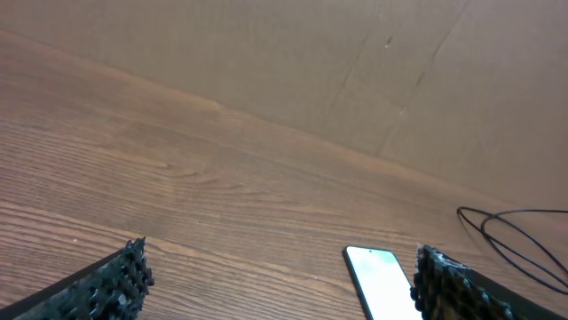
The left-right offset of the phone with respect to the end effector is 11.0 centimeters right.
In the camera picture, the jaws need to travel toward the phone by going down.
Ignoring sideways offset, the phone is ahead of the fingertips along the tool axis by 16.8 centimeters.
